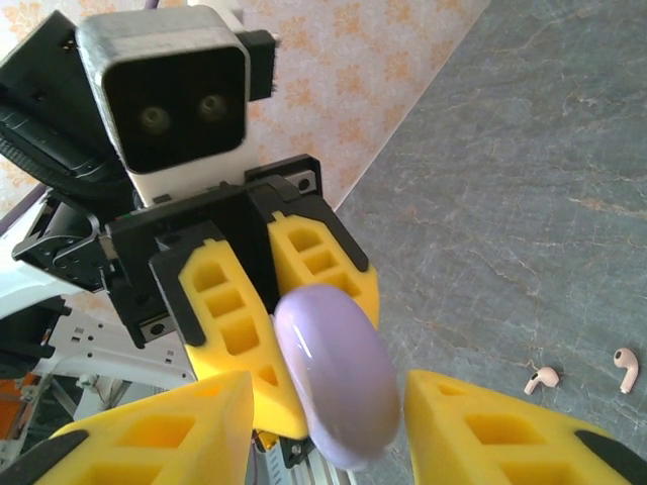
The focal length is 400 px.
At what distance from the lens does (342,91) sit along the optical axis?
71.7cm

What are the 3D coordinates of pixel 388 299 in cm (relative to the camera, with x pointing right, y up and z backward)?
(8.3, -8.2, -53.7)

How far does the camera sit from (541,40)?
1.677 feet

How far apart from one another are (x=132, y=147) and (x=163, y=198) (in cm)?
3.4

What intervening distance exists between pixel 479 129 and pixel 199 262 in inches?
19.71

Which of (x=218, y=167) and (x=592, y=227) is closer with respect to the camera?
(x=218, y=167)

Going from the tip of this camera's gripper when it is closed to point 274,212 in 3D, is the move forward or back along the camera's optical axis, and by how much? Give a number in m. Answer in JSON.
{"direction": "forward", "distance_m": 0.054}

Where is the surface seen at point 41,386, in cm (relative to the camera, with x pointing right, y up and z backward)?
(-238.1, -122.9, -326.2)

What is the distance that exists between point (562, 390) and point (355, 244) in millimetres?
293

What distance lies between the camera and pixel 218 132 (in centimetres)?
13.3

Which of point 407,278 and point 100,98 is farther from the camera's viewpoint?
point 407,278

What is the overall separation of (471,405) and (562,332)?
0.337 metres

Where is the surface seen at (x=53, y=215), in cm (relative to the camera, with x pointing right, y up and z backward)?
(-18.6, 1.6, -26.5)

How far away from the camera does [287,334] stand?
10.3 centimetres

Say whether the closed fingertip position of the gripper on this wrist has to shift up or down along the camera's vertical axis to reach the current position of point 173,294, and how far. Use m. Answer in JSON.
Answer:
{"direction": "up", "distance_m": 0.018}

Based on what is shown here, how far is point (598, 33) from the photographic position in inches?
17.60

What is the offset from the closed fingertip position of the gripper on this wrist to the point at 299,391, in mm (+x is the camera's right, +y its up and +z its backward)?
(-8, -5, -10)

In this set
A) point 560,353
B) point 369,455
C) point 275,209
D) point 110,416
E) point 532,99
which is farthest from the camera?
point 532,99

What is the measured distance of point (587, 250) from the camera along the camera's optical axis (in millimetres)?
361

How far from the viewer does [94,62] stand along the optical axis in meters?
0.100

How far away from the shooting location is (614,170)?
372mm

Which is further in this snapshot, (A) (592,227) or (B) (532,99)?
(B) (532,99)

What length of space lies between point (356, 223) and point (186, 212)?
0.537 meters

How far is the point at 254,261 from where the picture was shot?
171 mm

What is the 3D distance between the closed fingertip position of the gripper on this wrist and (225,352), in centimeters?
3.5

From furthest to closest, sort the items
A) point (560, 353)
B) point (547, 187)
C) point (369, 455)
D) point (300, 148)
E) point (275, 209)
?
point (300, 148)
point (547, 187)
point (560, 353)
point (275, 209)
point (369, 455)

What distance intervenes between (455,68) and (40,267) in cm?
61.7
